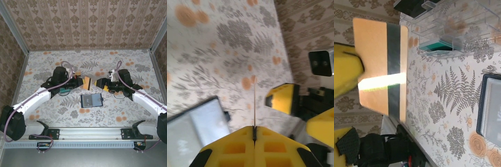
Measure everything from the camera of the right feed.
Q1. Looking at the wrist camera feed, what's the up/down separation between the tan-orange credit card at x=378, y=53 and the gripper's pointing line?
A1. 0.026 meters up.

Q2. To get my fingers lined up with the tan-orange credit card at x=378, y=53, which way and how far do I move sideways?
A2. 0.051 meters left.

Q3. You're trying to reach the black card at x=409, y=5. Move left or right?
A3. Left.

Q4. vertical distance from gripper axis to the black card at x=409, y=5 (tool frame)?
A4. 0.047 meters up.

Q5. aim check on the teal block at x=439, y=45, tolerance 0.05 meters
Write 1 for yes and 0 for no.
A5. 1

